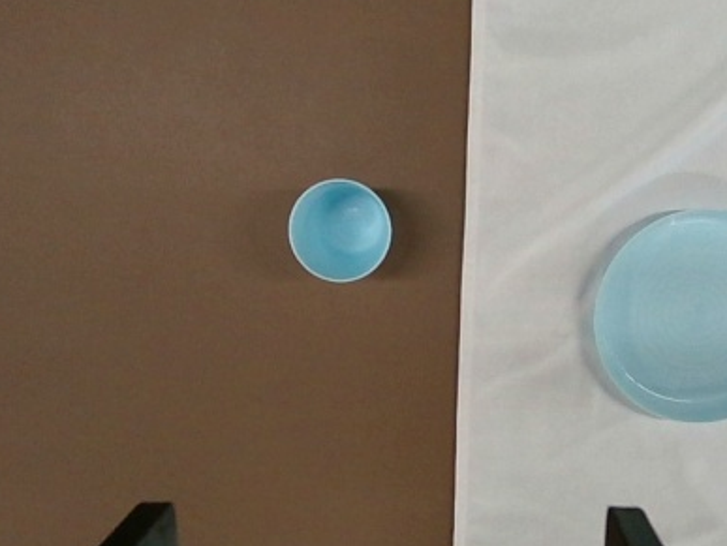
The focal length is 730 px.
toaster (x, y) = Toaster not found
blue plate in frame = YES
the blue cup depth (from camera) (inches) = 24.6
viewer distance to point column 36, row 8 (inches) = 24.8
